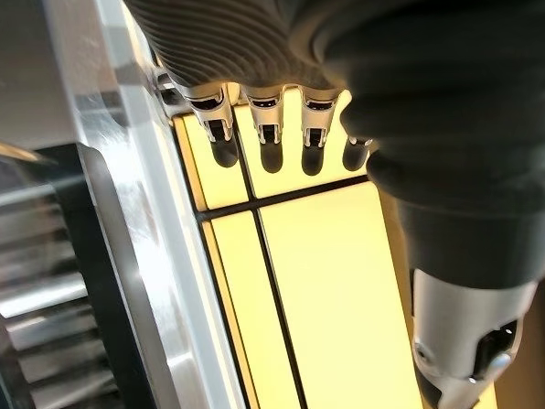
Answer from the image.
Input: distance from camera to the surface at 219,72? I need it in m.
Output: Close to 0.088 m.
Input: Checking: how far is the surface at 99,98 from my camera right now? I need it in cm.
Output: About 17.3 cm from the camera.
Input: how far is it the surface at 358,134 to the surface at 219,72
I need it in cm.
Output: The distance is about 4.9 cm.
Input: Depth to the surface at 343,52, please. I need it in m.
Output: That's 0.054 m.
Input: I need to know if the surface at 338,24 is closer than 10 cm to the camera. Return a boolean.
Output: true
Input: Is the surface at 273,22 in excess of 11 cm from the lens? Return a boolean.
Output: false
